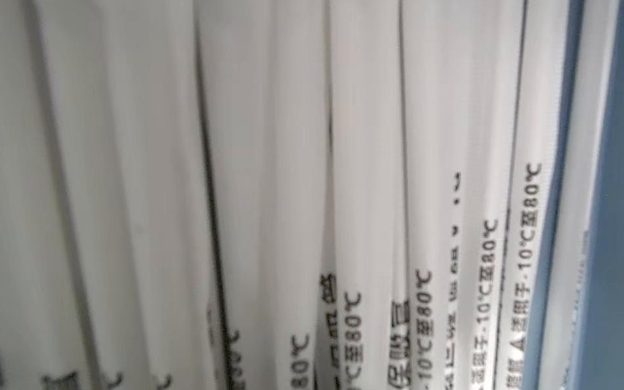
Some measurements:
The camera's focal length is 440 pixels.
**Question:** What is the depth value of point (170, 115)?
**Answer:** 0.067 metres

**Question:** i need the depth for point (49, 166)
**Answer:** 0.065 metres

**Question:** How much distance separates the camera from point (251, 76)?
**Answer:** 0.070 metres

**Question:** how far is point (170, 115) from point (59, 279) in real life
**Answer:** 0.028 metres

